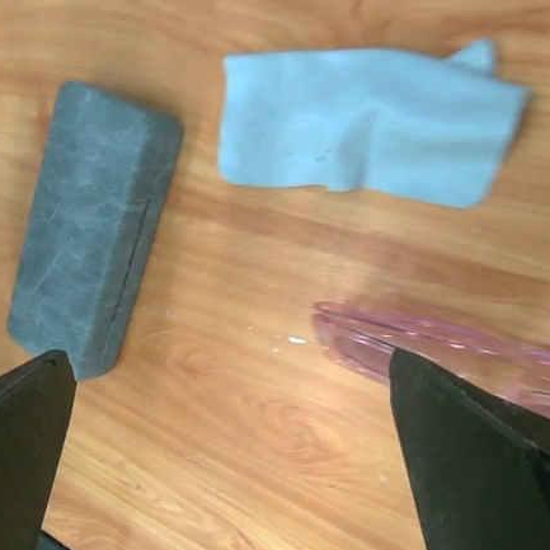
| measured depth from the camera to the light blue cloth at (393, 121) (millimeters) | 226 |
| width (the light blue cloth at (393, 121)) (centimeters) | 5.8 |
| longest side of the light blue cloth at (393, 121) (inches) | 5.3 |
